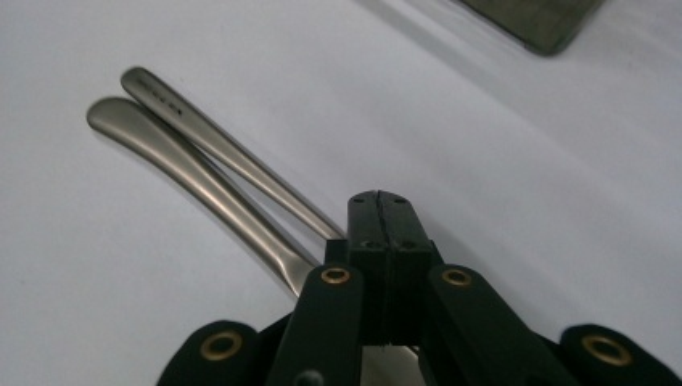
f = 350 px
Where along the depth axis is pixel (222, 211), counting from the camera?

About 130 millimeters.

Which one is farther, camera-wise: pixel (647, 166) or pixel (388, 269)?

Pixel (647, 166).

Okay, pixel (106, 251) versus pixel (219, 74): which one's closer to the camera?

Pixel (106, 251).

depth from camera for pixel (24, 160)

About 142 millimeters.

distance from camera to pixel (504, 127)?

About 139 millimeters.

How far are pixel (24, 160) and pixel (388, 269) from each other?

About 157 millimeters.

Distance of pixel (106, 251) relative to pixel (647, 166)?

About 206 millimeters.

